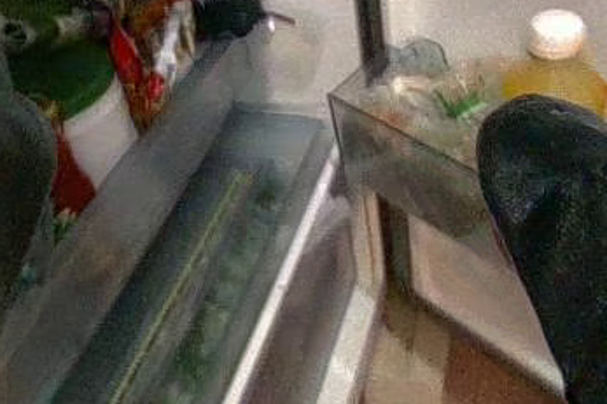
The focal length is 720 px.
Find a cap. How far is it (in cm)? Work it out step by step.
Location: (558, 30)
Edge pixels: (530, 34), (586, 34)
Apparent span = 586 - 530 = 56 px
True span ≈ 3.0 cm
Depth = focal length × true span / apparent span = 720 × 3.0 / 56 = 38.6 cm
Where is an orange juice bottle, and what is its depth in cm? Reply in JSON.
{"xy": [555, 72], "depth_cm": 41.2}
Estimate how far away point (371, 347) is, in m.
0.866
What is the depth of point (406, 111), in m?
0.569
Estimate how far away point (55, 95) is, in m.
0.549
